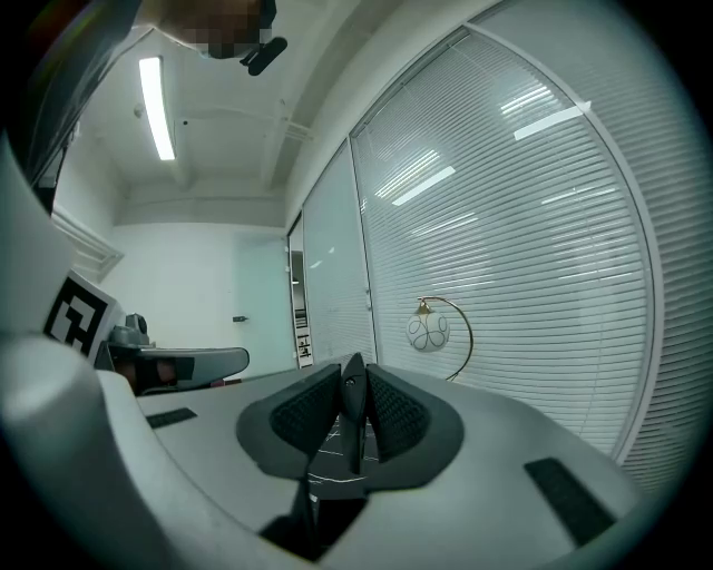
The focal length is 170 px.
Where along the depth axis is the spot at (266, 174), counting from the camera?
~2.5 m
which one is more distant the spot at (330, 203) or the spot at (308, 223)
The spot at (308, 223)
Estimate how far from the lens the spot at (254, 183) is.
~2.7 m
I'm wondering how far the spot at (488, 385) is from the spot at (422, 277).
~0.5 m
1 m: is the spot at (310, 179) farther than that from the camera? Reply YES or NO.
YES
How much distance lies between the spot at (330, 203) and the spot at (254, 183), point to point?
~2.6 m
